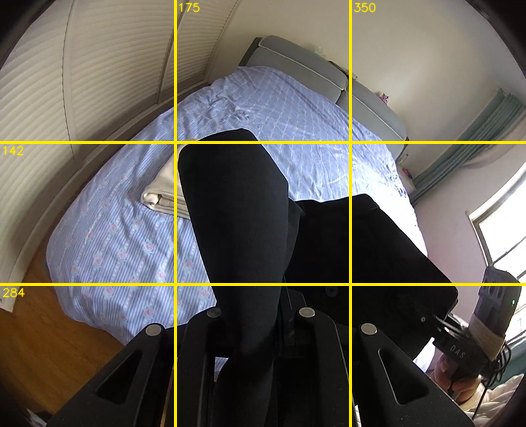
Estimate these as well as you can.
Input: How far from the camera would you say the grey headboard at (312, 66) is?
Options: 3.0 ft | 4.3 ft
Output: 4.3 ft
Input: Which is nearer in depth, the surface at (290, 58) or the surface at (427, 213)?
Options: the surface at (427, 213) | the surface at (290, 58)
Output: the surface at (290, 58)
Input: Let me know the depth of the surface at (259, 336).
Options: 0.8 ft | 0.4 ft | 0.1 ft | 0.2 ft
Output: 0.2 ft
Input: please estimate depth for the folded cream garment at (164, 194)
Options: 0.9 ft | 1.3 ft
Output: 1.3 ft
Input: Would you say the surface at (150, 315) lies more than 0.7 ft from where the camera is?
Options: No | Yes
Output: Yes
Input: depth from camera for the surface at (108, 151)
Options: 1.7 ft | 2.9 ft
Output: 2.9 ft
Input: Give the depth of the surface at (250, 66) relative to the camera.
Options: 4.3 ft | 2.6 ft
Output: 4.3 ft
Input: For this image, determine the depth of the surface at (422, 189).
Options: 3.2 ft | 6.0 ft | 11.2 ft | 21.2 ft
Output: 6.0 ft
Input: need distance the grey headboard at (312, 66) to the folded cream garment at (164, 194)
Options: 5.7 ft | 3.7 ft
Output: 5.7 ft
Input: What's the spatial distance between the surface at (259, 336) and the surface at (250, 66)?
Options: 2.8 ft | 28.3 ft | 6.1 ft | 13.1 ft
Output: 6.1 ft
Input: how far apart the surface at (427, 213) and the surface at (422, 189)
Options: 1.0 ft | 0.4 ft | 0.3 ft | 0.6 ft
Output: 1.0 ft
